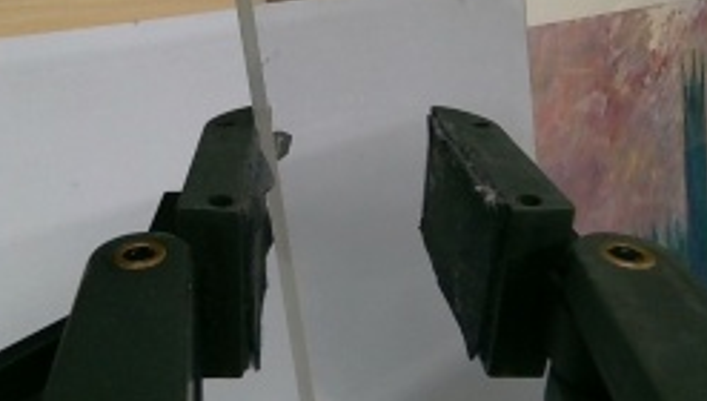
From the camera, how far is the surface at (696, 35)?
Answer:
19.2 cm or so.
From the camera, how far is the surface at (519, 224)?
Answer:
8.1 cm or so.
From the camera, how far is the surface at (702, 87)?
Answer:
19.6 cm or so.
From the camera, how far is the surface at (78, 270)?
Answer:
26.5 cm or so.
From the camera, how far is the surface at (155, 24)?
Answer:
38.2 cm or so.
